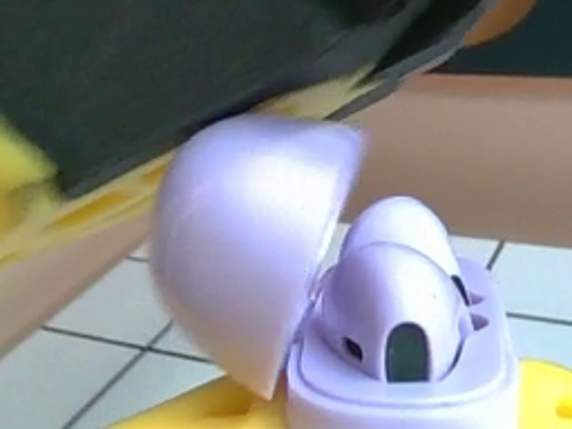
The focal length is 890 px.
* **the lid at (x=255, y=186) maximum length:** 2 centimeters
